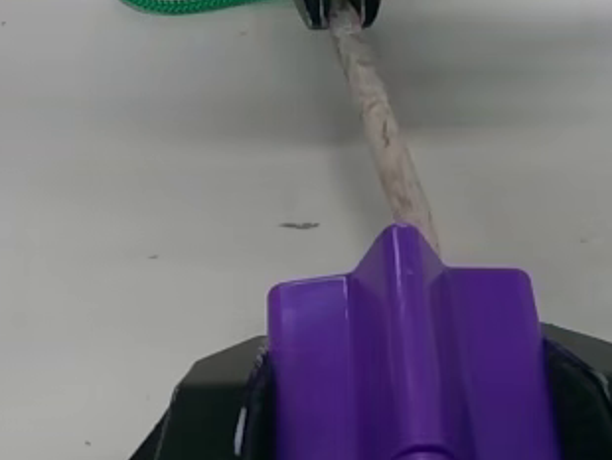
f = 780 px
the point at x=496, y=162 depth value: 0.131 m.
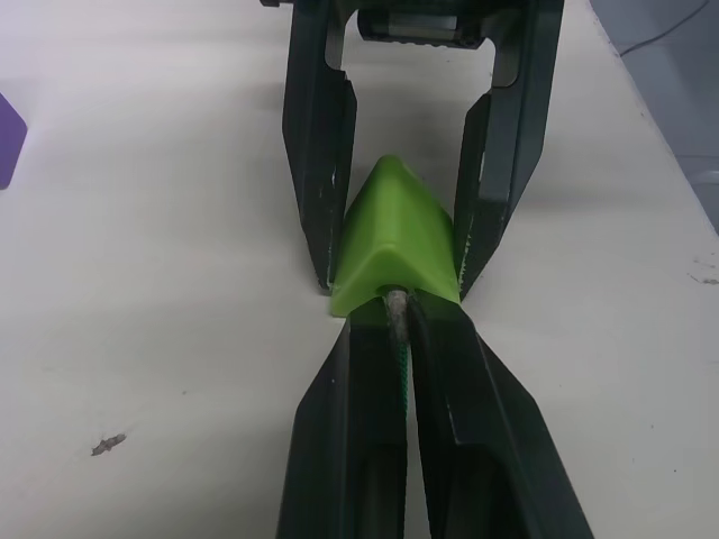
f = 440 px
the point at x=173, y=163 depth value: 0.136 m.
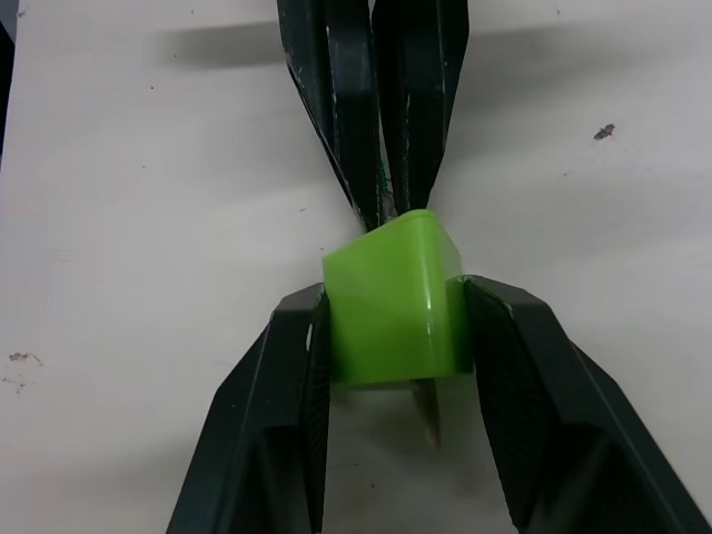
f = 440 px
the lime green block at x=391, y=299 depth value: 0.080 m.
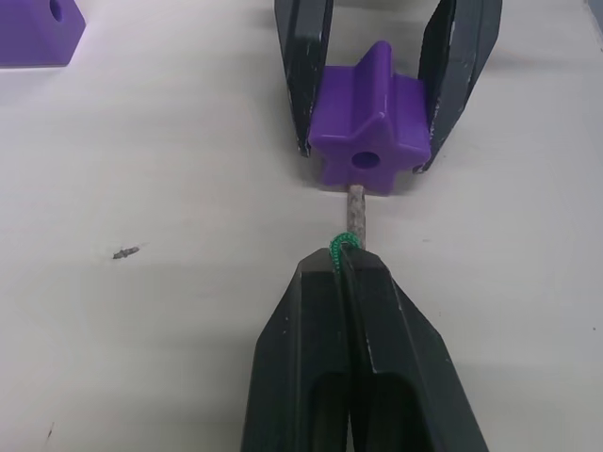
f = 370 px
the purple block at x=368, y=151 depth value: 0.095 m.
